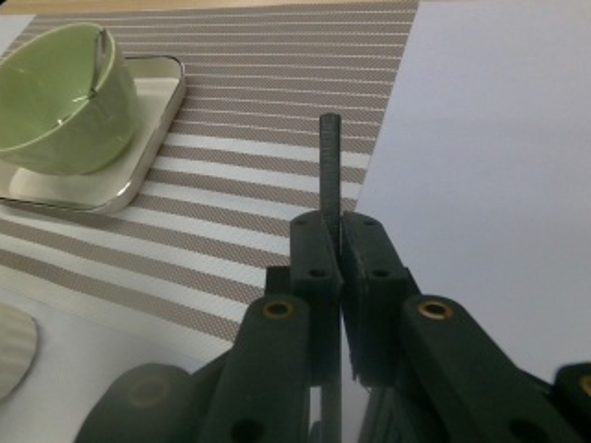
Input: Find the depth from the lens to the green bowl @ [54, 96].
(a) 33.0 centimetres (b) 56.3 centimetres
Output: (a) 33.0 centimetres
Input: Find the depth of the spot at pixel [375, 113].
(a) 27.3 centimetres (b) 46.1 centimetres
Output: (a) 27.3 centimetres
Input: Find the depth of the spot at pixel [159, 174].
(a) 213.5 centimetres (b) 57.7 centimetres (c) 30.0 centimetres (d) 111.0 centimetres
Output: (c) 30.0 centimetres
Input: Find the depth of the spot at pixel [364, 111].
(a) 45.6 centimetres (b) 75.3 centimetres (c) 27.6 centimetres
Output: (c) 27.6 centimetres
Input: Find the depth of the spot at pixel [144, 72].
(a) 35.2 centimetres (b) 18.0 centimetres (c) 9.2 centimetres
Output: (a) 35.2 centimetres
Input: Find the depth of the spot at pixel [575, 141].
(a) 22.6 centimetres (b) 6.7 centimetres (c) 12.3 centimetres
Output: (a) 22.6 centimetres
